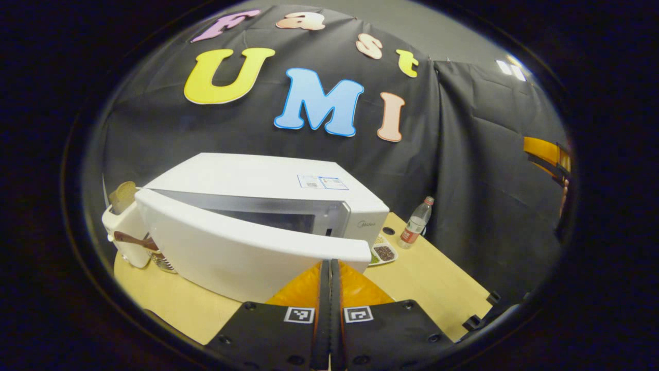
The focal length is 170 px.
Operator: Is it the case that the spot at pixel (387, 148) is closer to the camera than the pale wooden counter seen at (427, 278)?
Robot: no
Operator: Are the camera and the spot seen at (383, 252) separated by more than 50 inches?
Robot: no
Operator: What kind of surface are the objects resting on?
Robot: A light wooden table
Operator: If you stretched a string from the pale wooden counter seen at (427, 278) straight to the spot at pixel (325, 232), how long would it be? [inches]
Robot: 17.0 inches
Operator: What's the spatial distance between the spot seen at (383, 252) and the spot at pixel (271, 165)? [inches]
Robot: 18.8 inches
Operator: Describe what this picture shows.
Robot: A fisheye view shows a gripper in front of a white microwave with its door ajar, with a plastic bottle nearby and colorful letters on a black curtain behind.
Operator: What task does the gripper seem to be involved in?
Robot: Opening or closing a microwave door
